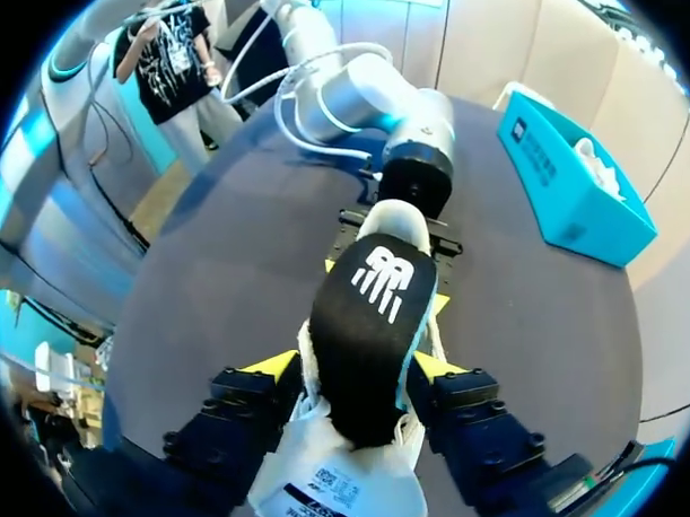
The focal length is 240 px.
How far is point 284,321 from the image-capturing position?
0.241 m

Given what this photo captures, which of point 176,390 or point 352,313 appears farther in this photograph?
point 176,390

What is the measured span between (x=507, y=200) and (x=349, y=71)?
1.056ft

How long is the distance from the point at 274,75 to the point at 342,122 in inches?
5.45

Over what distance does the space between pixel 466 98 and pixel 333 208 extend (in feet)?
6.172

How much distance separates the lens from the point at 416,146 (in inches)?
7.54

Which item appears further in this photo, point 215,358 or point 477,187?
point 477,187

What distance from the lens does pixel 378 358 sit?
0.107m

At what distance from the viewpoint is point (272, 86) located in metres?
1.719

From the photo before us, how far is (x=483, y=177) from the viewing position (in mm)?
361

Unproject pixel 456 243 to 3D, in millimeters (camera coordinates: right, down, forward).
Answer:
(115, -16, 226)

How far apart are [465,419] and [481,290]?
23.2 centimetres

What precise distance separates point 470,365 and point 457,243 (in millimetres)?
130

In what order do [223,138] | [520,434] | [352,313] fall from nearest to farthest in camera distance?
[520,434] < [352,313] < [223,138]

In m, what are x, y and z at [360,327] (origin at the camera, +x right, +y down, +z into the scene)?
(0.008, 0.034, 0.113)

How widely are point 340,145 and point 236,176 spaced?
196mm

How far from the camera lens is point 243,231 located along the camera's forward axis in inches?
12.03

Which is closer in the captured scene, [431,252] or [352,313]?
[352,313]

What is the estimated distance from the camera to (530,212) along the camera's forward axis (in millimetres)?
318

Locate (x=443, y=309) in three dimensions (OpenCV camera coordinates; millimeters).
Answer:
(108, 56, 241)

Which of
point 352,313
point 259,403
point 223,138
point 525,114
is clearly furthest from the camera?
point 223,138

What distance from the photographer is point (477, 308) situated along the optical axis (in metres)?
0.239

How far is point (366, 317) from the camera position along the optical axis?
11.4cm
